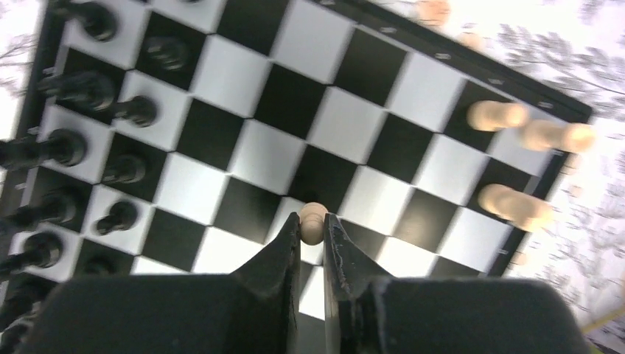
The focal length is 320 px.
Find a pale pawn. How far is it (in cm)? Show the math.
Pixel: (545, 136)
Edge pixels: (557, 149), (558, 124)
Apparent size = sqrt((558 - 557)**2 + (149 - 124)**2) = 25 px
Physical size ~ 1.2 cm
Distance from the camera = focal length * physical size / apparent size = 320 * 1.2 / 25 = 15.4 cm
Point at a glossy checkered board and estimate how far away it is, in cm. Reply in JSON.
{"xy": [313, 113], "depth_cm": 16.7}
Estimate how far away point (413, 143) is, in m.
0.173
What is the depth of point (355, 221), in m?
0.180
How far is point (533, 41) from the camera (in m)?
0.180
